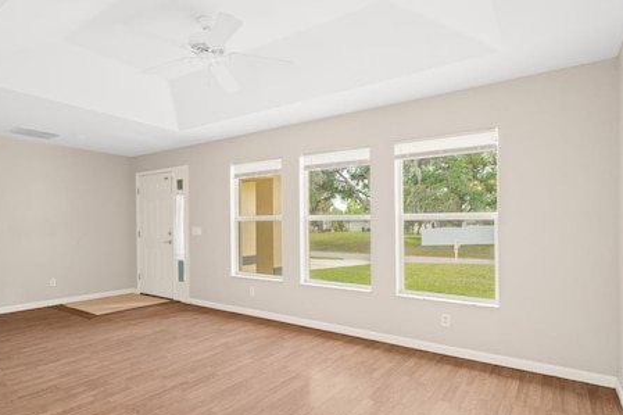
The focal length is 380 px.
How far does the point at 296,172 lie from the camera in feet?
16.4

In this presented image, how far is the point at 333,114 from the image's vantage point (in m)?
4.63

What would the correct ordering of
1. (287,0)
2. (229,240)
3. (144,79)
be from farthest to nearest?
(229,240) → (144,79) → (287,0)

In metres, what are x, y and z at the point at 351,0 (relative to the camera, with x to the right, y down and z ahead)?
(0.28, -1.50, 2.90)

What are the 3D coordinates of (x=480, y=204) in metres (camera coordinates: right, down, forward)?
(1.63, -0.01, 3.81)

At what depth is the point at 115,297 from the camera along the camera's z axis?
6.49 meters

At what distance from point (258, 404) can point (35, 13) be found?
317 centimetres

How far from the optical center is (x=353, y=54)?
3439 mm

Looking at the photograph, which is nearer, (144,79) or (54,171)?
(144,79)

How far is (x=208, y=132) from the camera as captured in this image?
536 cm

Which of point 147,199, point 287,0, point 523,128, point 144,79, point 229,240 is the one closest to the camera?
point 287,0

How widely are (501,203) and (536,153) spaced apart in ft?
1.64

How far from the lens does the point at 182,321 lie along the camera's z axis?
198 inches

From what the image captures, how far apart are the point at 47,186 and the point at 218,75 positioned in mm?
4344

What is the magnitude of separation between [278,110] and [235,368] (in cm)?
278

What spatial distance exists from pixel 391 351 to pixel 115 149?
18.0ft

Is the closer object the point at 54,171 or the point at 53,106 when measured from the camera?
the point at 53,106

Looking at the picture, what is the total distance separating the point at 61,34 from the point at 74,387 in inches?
114

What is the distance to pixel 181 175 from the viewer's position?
6.34 metres

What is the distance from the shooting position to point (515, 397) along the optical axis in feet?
9.36

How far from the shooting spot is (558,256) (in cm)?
331

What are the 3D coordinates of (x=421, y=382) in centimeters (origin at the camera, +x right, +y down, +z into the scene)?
(89, 144, 311)

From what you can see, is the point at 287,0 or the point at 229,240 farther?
the point at 229,240
